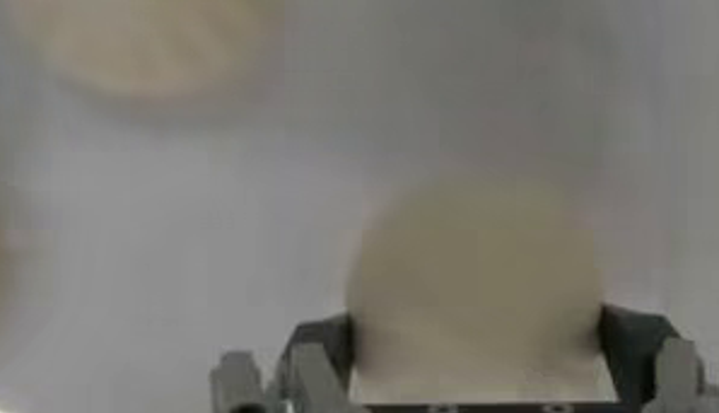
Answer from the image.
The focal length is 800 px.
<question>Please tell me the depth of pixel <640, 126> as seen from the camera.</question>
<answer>26 centimetres</answer>
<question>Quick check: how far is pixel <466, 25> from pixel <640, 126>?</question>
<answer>7 centimetres</answer>
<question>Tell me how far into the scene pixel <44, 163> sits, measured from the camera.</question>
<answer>24 centimetres</answer>
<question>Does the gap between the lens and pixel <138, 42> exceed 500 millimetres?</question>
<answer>no</answer>
